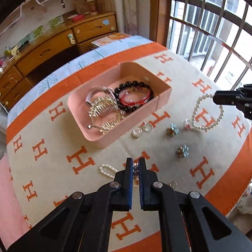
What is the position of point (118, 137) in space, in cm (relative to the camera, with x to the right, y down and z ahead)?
(-1.3, 2.2, 21.9)

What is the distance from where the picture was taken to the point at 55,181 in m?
0.19

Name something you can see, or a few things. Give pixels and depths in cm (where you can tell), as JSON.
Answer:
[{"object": "chunky pearl bracelet", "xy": [207, 114]}, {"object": "pink tray", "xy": [125, 130], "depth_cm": 21.3}, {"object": "thin pearl necklace", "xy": [107, 171]}]

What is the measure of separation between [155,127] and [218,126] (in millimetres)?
154

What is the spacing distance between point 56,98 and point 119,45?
308mm

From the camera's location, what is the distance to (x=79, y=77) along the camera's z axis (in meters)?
0.32

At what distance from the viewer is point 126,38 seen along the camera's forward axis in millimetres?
417

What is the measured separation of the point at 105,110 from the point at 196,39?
73.2 centimetres

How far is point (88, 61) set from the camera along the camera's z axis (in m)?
0.36

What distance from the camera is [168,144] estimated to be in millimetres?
207

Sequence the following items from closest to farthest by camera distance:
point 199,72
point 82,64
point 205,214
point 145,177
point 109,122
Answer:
1. point 205,214
2. point 145,177
3. point 109,122
4. point 199,72
5. point 82,64

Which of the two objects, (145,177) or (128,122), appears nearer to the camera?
(145,177)

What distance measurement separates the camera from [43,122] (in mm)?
260

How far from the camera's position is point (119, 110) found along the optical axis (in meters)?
0.22

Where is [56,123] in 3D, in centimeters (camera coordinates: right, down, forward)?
(-16.7, -0.7, 25.3)

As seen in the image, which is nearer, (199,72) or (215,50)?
(199,72)

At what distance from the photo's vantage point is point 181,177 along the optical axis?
17.8cm

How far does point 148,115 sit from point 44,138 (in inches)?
9.73
